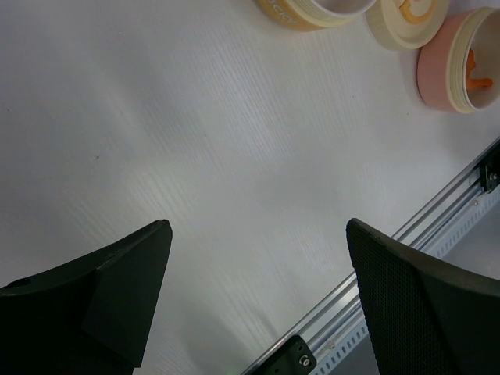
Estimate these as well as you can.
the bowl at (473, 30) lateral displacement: right 230 millimetres
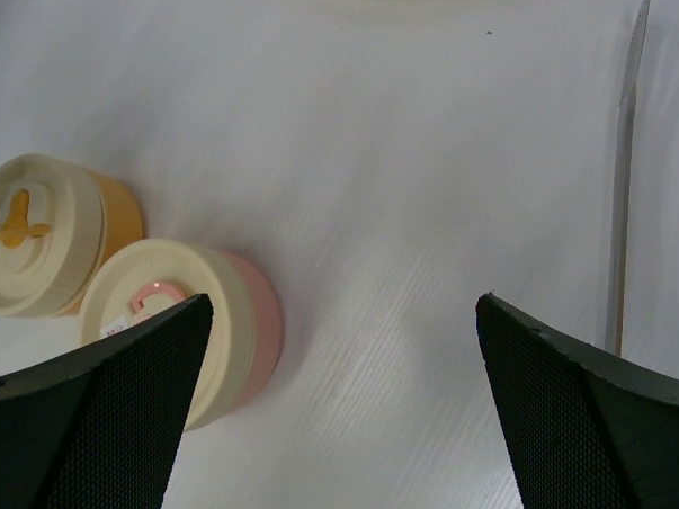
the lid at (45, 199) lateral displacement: left 205 millimetres
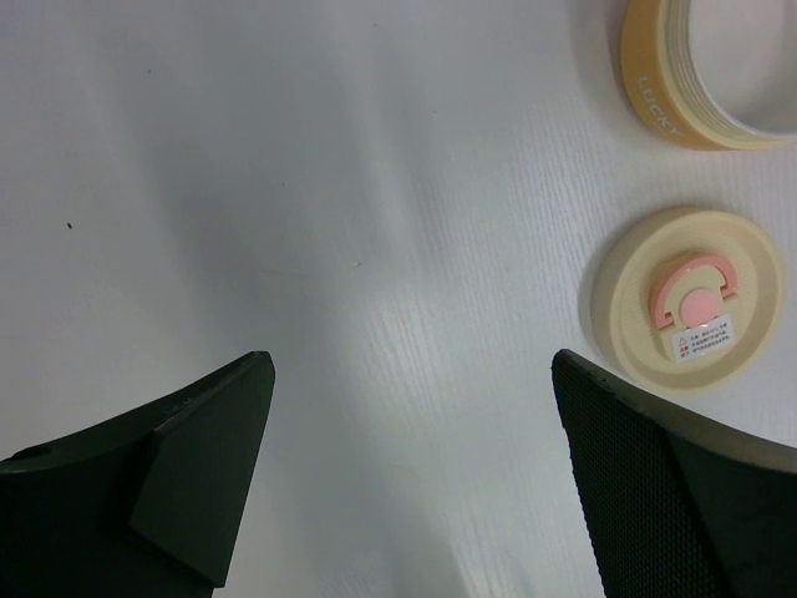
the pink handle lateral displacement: right 150 millimetres
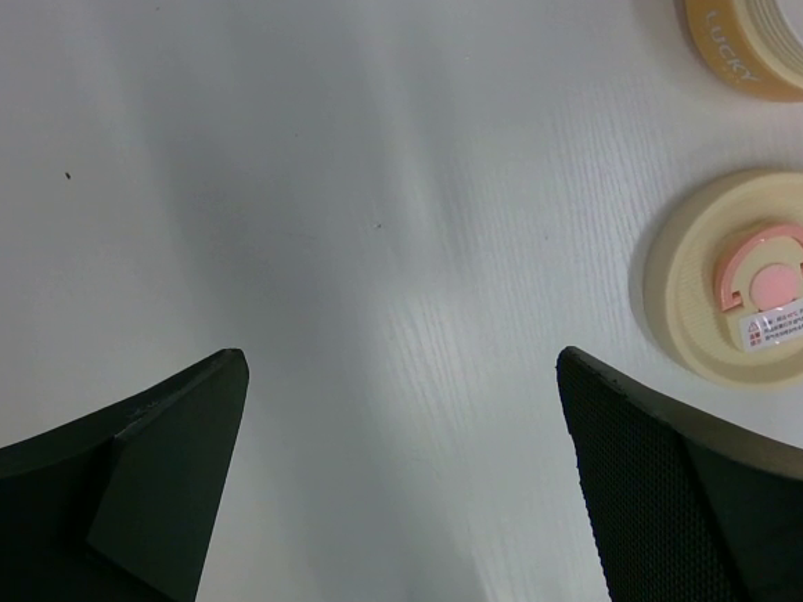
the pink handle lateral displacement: right 168 millimetres
